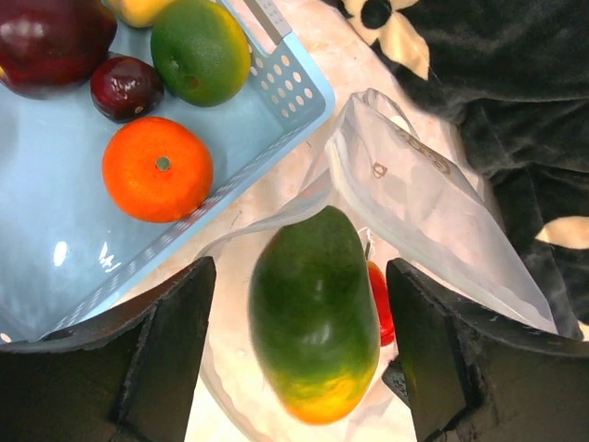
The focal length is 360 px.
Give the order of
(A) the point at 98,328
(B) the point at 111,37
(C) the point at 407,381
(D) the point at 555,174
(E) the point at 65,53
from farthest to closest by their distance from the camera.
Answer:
(D) the point at 555,174
(B) the point at 111,37
(E) the point at 65,53
(C) the point at 407,381
(A) the point at 98,328

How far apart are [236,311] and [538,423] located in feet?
0.945

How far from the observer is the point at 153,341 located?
0.090m

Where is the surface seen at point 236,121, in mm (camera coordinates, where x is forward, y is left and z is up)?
(327, 52, 90)

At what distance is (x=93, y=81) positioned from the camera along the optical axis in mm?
251

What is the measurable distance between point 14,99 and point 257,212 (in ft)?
0.667

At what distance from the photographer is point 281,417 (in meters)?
0.339

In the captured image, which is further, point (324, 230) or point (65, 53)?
point (65, 53)

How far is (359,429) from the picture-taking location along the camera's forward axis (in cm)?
37.0

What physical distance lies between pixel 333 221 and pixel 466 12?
0.280 meters

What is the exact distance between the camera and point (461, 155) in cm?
43.1

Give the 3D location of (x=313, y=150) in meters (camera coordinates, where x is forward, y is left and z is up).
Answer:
(0.360, -0.019, 0.070)

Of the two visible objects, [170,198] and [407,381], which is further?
[170,198]

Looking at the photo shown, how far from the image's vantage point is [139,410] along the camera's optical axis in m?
0.083

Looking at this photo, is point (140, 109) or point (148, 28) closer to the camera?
point (140, 109)

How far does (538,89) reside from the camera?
33.2 cm

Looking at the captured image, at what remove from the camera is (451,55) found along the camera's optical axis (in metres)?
0.350

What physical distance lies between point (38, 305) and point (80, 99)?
0.160 metres

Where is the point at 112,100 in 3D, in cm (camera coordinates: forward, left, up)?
(25.5, 12.8, 8.5)

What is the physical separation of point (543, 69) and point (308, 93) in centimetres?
22.1

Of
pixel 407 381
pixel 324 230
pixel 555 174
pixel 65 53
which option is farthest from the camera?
pixel 555 174

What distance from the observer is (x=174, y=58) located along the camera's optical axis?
26.0cm

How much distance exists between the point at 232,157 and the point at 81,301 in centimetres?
16.8
